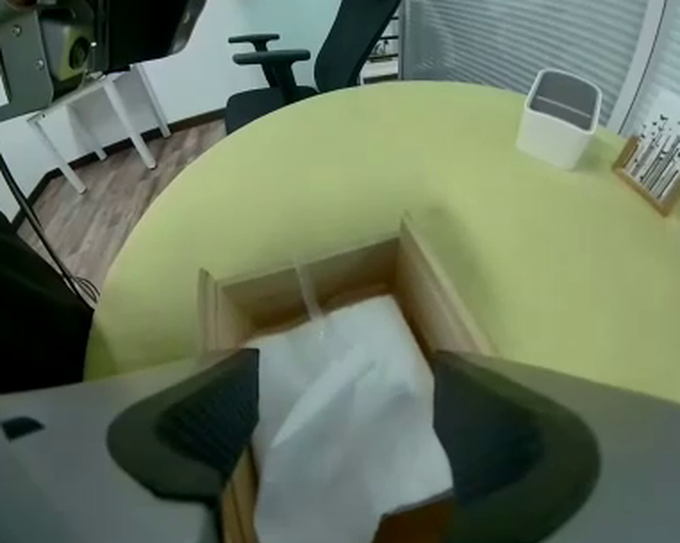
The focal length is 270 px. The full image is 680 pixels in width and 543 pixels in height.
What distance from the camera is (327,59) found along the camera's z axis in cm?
95.9

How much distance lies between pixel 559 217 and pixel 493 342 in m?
0.164

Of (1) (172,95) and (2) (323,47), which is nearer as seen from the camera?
(2) (323,47)

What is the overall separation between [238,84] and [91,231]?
155.3cm

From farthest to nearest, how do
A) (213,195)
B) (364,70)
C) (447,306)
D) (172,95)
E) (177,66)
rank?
(364,70) → (172,95) → (177,66) → (213,195) → (447,306)

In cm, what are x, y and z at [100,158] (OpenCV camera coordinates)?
(-237.8, -100.8, 195.1)

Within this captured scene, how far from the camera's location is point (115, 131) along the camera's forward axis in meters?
1.816

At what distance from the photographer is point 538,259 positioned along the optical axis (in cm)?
21.4

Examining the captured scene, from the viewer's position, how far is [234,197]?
290mm

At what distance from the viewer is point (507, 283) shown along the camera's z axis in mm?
208

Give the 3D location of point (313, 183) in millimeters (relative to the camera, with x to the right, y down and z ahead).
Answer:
(-31, -100, 292)

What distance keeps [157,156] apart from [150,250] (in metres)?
2.193

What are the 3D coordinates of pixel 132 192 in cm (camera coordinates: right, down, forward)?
(-149.7, -51.5, 158.3)

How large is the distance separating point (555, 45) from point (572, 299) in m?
0.656

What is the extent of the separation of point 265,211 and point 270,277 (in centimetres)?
14.5

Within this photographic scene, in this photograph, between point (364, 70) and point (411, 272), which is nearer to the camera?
point (411, 272)

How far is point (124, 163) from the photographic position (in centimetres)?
183.5

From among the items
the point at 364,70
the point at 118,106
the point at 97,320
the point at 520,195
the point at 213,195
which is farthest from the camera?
the point at 364,70

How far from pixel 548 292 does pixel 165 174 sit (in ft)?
7.102

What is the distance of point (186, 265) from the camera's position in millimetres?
244

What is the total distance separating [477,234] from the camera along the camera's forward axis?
235mm

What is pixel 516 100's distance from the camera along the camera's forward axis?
0.367m

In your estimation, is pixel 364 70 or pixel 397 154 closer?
pixel 397 154
